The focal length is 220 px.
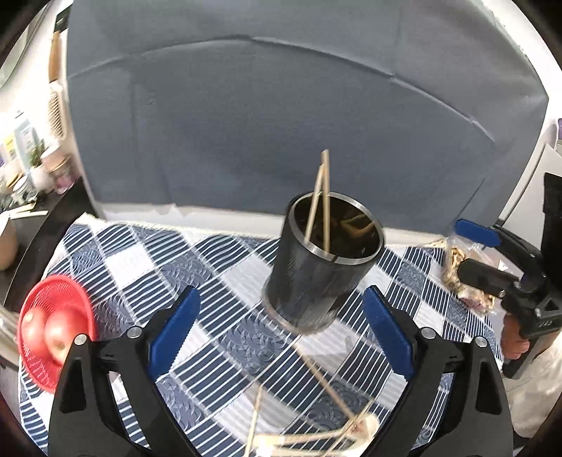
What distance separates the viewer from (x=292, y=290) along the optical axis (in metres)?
0.221

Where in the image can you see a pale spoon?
(362,422)

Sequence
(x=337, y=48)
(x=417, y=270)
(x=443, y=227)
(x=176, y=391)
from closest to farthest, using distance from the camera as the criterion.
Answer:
(x=176, y=391)
(x=337, y=48)
(x=417, y=270)
(x=443, y=227)

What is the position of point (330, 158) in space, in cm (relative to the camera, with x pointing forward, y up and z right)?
(34.0, 11.7, 8.3)

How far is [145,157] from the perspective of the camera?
0.320m

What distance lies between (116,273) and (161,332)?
0.303 meters

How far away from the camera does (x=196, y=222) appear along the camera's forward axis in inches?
16.60

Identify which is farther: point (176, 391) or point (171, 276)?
point (171, 276)

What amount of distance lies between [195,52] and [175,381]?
433 millimetres

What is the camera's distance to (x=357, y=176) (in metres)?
0.365

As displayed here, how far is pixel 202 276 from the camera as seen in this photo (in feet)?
1.023

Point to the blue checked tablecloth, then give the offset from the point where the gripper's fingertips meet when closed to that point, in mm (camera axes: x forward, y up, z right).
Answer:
(225, 281), offset (183, -45, -84)

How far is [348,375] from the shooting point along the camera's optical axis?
0.769 feet

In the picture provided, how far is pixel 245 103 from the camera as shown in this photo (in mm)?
272

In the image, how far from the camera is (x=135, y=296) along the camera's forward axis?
10.19 inches

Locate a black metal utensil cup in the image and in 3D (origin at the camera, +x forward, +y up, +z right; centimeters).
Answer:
(318,267), at (18.2, -3.3, 3.2)

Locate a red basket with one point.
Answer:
[53, 330]

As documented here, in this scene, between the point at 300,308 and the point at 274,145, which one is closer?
the point at 300,308

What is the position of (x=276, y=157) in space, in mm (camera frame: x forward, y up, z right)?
(338, 115, -6)

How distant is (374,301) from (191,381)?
0.239 m

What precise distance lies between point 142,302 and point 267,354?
19.4cm

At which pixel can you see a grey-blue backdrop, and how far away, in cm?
(281, 123), 29.7 cm
